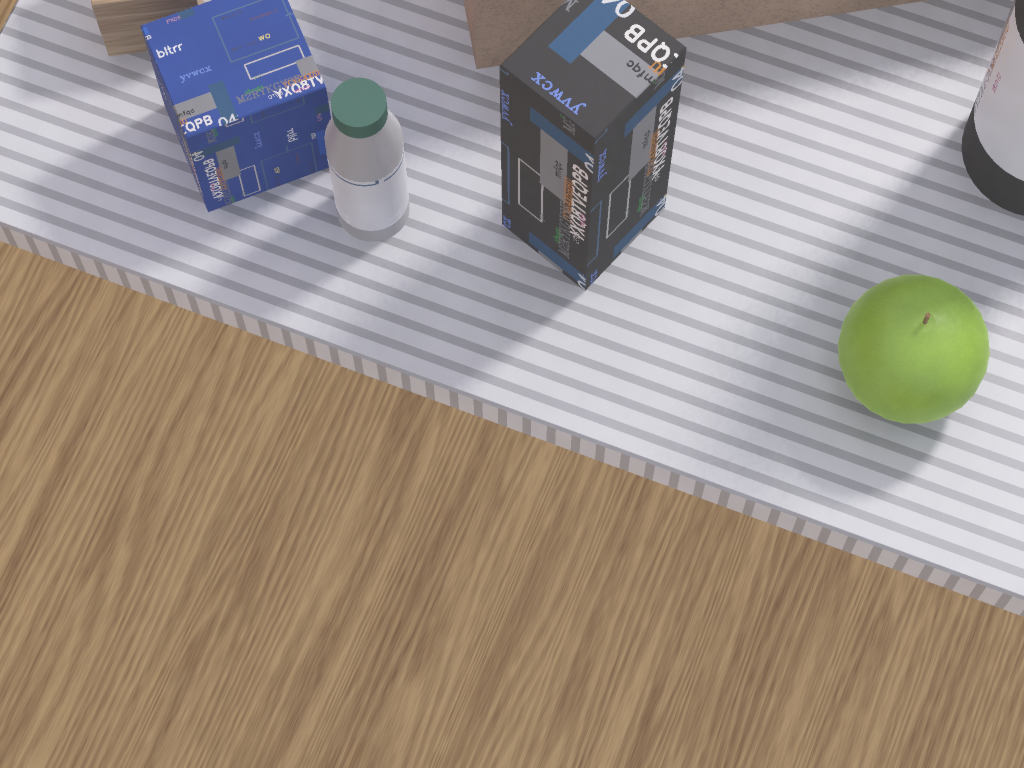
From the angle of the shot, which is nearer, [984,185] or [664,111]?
[664,111]

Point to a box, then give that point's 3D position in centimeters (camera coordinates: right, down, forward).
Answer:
(240, 95), at (-15.1, -16.0, 124.6)

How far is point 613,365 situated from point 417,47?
238 millimetres

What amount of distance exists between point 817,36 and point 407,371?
32.9 cm

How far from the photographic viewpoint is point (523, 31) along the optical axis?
1.33 metres

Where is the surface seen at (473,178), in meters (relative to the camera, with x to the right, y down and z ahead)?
(-0.023, -0.122, 1.333)

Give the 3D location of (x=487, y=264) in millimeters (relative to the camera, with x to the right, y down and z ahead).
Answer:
(-14, -70, 1312)

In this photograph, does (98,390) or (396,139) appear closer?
(396,139)

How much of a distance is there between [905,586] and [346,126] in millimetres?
1049

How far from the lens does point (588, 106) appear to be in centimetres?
113.7

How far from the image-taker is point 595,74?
3.752 feet

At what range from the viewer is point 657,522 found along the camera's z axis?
2.11m

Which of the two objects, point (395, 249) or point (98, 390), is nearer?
point (395, 249)

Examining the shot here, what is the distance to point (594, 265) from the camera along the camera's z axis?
1285 millimetres

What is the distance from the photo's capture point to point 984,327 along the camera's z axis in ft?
4.05

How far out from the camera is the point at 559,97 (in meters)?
1.14

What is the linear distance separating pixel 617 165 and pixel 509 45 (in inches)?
7.17

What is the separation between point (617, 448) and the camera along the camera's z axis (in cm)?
127.1
